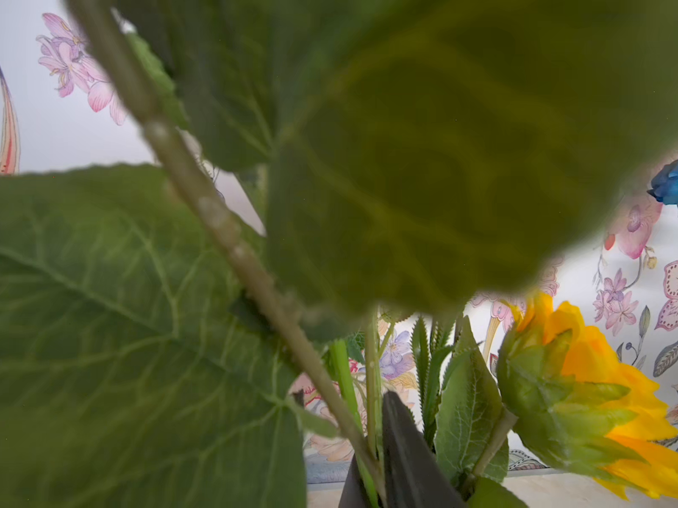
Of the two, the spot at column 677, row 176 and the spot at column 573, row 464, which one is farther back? When the spot at column 677, row 176 and the spot at column 573, row 464 are compared by camera distance, the farther is the spot at column 677, row 176.
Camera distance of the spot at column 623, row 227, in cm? The depth of the spot at column 623, row 227 is 39.5 centimeters.
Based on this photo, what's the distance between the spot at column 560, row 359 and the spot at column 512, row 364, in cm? The direct distance between the spot at column 560, row 359 and the spot at column 512, row 364 works out to 2.1 centimeters.
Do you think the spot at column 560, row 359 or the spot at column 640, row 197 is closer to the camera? Of the two, the spot at column 560, row 359 and the spot at column 640, row 197, the one nearest the camera is the spot at column 560, row 359.
